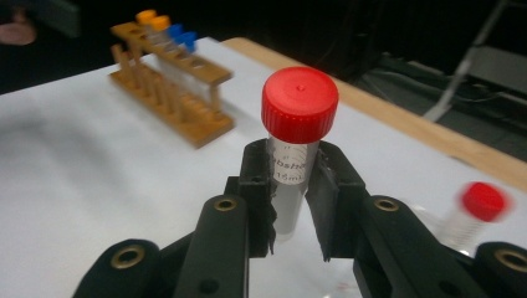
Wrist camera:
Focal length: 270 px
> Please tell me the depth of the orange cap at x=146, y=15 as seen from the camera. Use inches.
around 13.7 in
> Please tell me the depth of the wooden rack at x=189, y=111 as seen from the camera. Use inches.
around 15.0 in
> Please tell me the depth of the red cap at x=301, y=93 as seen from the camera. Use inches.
around 2.5 in
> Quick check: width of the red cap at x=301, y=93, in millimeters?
around 17 mm
